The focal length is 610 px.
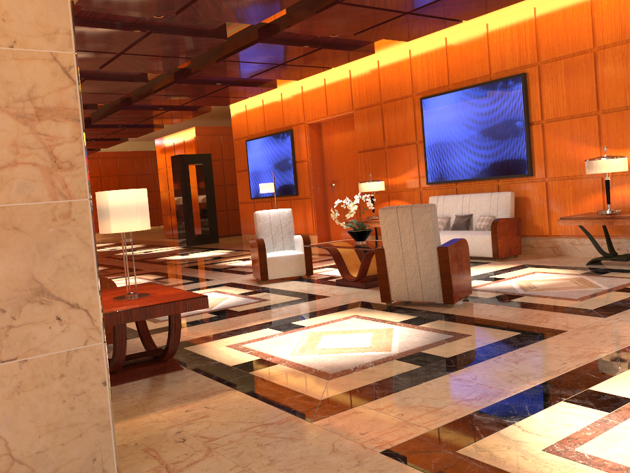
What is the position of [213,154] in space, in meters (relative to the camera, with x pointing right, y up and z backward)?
(-3.19, 2.59, -18.97)

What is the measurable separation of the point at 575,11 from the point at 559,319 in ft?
16.1

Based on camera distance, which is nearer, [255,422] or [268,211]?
[255,422]

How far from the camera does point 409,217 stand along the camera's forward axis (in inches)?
217

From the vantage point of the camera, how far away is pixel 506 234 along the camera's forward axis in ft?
27.5

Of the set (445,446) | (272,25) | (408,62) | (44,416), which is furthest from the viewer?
(408,62)

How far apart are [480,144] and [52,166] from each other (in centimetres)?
773

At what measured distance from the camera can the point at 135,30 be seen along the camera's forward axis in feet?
23.9

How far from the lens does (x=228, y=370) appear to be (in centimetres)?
410

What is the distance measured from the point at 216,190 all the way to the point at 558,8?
42.2 feet

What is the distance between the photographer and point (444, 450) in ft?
8.58

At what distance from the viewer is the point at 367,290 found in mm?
6842

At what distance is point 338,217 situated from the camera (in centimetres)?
1284

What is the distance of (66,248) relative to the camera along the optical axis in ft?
7.98

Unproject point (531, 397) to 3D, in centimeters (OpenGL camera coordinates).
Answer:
(112, -83, -315)

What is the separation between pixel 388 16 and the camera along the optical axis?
7565 millimetres

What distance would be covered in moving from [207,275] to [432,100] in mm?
4595

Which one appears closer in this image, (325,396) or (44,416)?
(44,416)

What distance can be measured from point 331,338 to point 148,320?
231 cm

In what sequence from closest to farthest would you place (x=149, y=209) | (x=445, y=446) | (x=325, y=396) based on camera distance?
(x=445, y=446) < (x=325, y=396) < (x=149, y=209)

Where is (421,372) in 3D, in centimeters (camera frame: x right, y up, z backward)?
(65, -83, -372)

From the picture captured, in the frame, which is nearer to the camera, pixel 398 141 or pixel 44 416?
pixel 44 416

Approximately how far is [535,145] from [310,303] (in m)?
4.29
